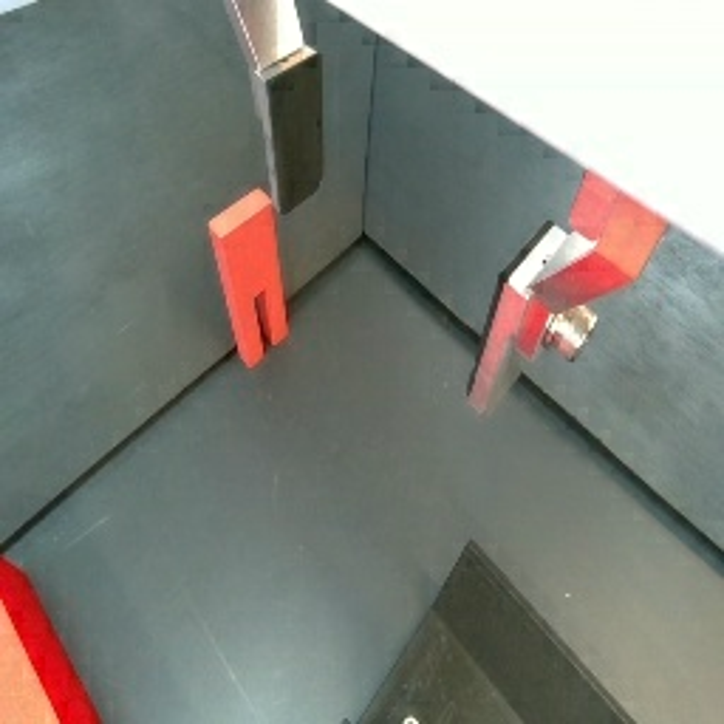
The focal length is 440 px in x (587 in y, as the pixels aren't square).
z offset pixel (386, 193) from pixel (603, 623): 13.6 centimeters
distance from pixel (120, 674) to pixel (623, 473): 33.8 centimeters
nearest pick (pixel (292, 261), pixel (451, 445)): Pixel (451, 445)
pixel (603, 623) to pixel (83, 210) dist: 38.7 centimeters
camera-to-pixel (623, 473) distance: 31.0 centimeters
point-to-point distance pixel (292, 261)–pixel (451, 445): 17.3 centimeters
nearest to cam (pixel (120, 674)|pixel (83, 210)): Pixel (120, 674)
